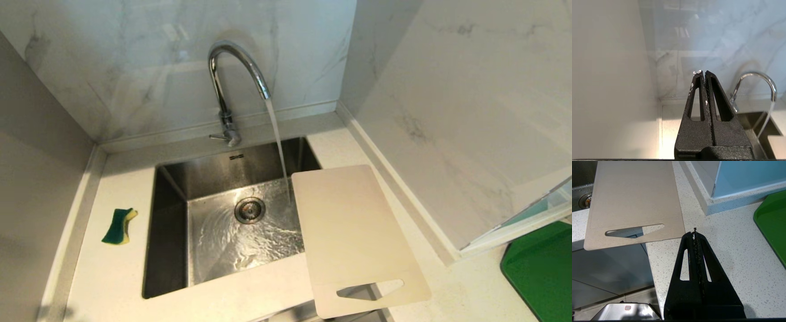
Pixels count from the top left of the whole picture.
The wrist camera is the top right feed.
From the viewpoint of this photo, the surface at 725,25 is 57.7 cm away.
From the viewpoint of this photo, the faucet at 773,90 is 60.4 cm away.
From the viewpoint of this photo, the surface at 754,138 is 97.1 cm away.
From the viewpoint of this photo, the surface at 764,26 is 59.0 cm away.
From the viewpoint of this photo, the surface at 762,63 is 73.9 cm away.
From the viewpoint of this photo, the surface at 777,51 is 68.7 cm away.
